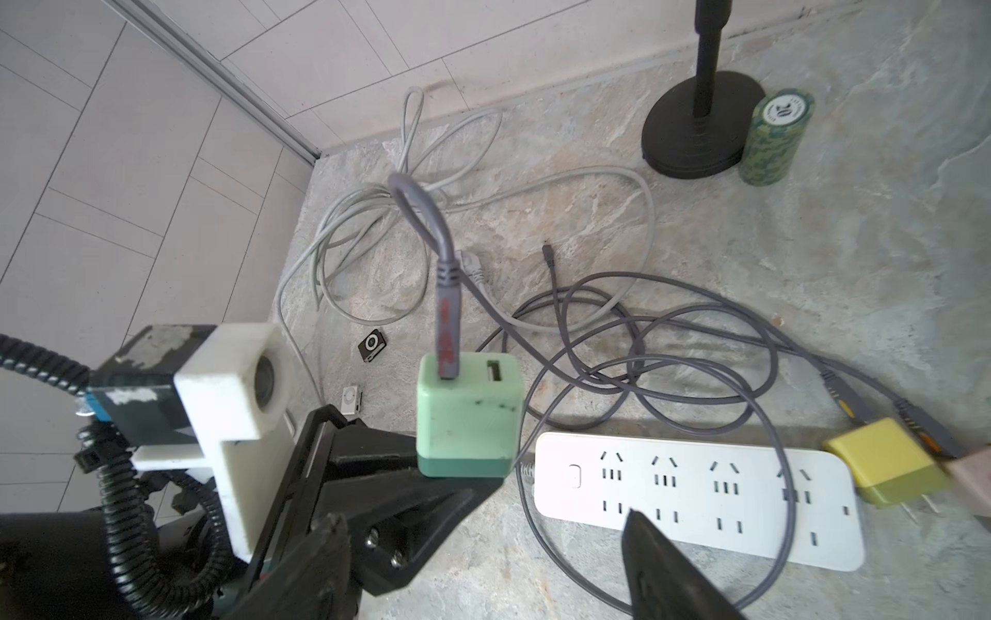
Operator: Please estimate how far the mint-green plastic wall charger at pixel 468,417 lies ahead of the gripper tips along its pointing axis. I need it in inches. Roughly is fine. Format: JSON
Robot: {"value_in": 2}
